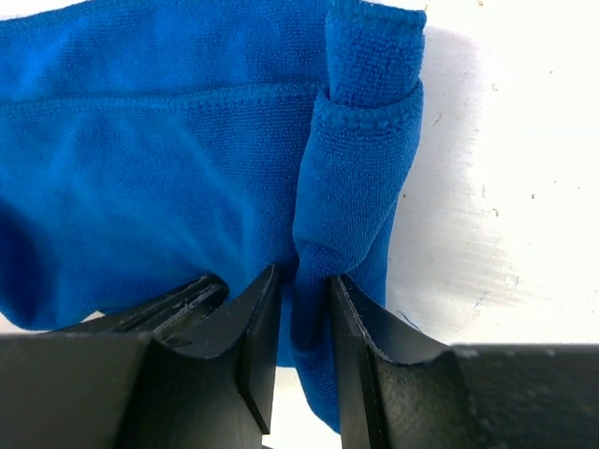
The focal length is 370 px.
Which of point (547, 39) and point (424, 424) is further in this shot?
point (547, 39)

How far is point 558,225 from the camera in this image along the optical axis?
0.445 feet

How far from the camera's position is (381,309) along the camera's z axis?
99 mm

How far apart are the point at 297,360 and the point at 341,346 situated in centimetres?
4.2

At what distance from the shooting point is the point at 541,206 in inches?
5.30

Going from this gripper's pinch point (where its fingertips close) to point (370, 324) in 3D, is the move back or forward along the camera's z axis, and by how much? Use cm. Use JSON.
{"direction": "back", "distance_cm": 6.1}

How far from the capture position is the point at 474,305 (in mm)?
161

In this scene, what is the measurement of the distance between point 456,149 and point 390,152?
0.126 feet

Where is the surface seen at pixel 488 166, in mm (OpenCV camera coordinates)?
(66, -24, 134)

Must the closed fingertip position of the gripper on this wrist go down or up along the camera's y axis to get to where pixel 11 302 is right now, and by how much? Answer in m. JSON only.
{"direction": "down", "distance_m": 0.023}

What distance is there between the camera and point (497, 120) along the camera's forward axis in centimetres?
12.7

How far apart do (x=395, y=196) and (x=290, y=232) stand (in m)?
0.041

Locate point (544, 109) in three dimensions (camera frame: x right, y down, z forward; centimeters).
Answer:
(7.9, -4.0, 12.1)

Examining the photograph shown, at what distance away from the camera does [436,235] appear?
15.2cm

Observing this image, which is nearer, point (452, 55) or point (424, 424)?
point (424, 424)

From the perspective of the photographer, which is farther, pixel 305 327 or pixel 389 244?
pixel 389 244

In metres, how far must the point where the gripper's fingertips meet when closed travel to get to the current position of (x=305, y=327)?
0.022

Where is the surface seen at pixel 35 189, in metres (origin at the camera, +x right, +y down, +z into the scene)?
(-0.134, -0.020, 0.179)

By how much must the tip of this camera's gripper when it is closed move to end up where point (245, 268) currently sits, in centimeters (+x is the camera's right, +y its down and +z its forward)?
(-2.5, -0.1, 0.9)

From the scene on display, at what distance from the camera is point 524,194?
0.135 m

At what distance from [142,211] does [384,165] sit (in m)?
0.110

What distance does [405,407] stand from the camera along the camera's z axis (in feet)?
0.165

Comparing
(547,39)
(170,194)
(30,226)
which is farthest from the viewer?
(30,226)

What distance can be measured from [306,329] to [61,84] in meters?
0.143

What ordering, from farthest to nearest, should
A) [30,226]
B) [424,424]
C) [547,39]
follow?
[30,226] > [547,39] > [424,424]

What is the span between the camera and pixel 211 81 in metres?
0.133
